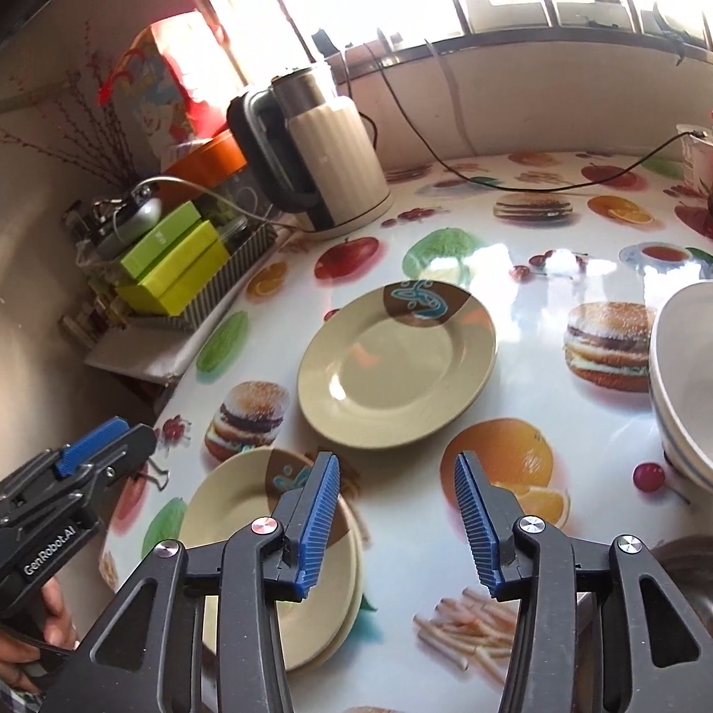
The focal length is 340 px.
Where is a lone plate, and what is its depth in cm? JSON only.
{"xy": [397, 364], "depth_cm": 24.1}
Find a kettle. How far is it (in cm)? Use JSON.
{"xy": [334, 158], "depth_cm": 34.9}
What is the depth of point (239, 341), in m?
0.350
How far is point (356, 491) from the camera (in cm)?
20.0
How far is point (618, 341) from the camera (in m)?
0.195
